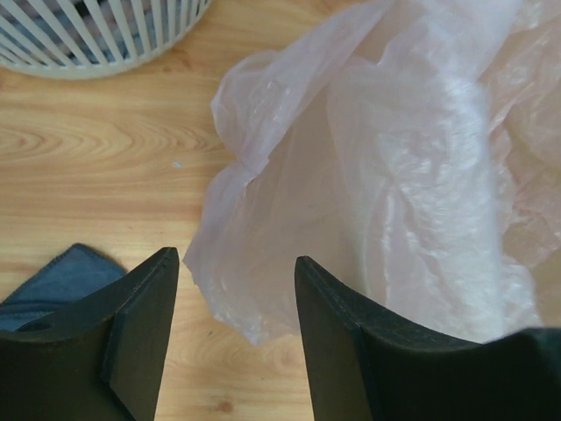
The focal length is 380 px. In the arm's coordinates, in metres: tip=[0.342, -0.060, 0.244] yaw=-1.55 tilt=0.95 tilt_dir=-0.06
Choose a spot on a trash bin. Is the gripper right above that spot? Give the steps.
Trash bin: at (51, 39)
Spot straight below the gripper: (212, 249)
Offset right in the picture ≈ -0.117 m
Offset up in the picture ≈ 0.142 m
Picture right, in the arm's axes = (cos(yaw), sin(yaw)) = (cos(-1.55), sin(-1.55)) = (0.021, -1.000)
Picture up, in the arm's axes = (-sin(yaw), cos(yaw)) = (1.000, 0.021)
Move = offset right × picture right + offset up × picture up = -0.117 × (0.021, -1.000) + 0.142 × (1.000, 0.021) = (0.140, 0.120) m
New position = tip + move = (0.342, -0.060) + (0.140, 0.120) = (0.482, 0.060) m
Distance to move = √(0.140² + 0.120²) = 0.184 m
Lined up (within 0.02 m)? 0.184 ≥ 0.02, so no
